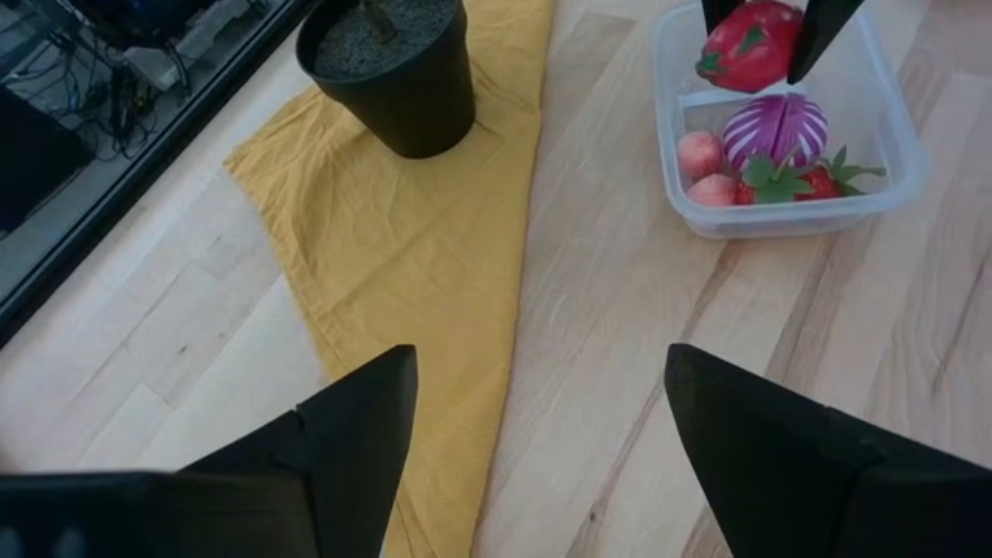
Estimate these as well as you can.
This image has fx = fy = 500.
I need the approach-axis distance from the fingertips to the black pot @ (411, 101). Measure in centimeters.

25.8 centimeters.

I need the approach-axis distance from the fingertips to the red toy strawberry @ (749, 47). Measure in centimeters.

19.7 centimeters.

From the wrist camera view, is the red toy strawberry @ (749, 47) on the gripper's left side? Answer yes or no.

No.

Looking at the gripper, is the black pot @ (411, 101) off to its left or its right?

Left.

